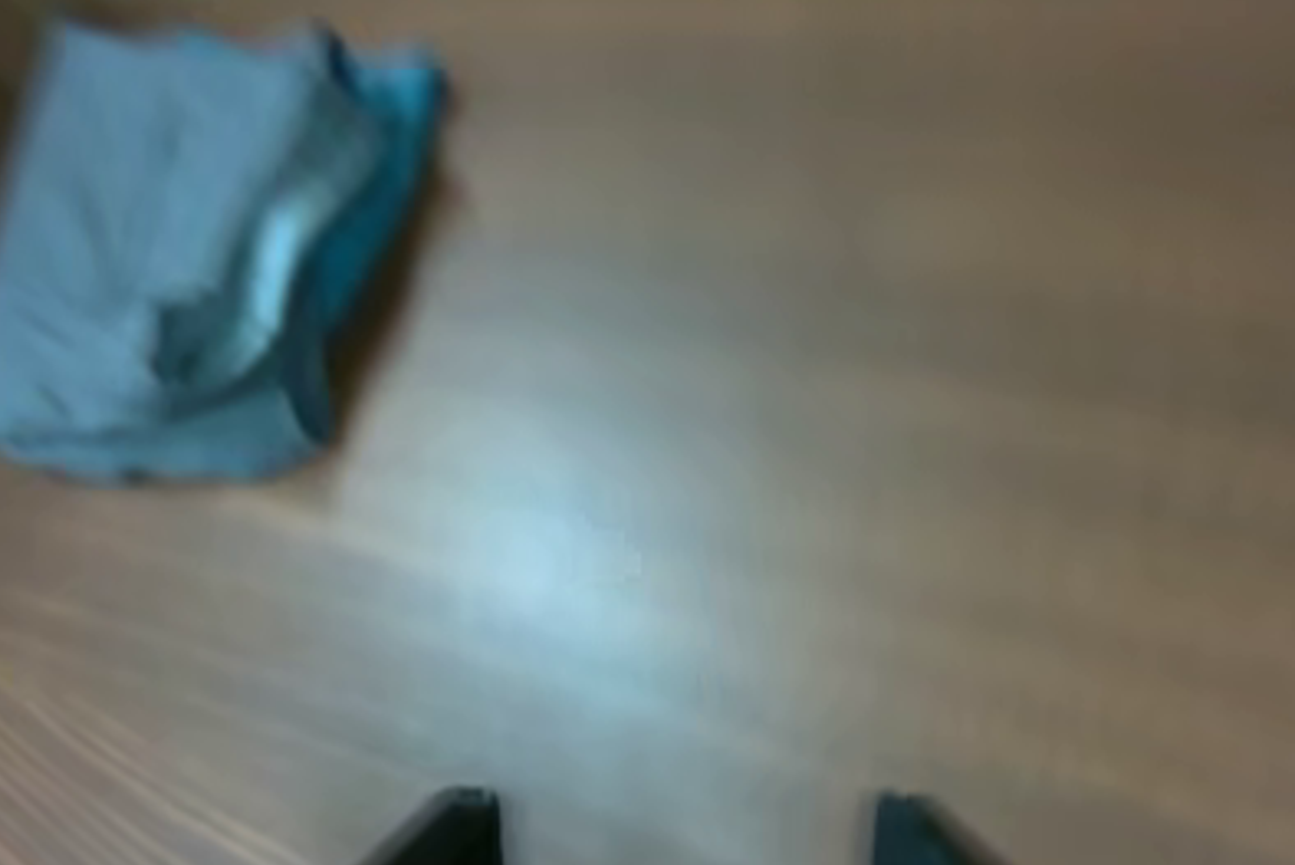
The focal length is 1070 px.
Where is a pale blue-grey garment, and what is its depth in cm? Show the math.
Pixel: (211, 185)
Opposite edges: (140, 474), (246, 49)
Span in the image = √((246 - 140)² + (474 - 49)²) = 438 px
Actual span ≈ 24.3 cm
Depth = focal length · actual span / span in the image = 1070 · 24.3 / 438 = 59.4 cm
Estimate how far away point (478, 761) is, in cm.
46.0
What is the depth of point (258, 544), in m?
0.559
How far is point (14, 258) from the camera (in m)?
0.643
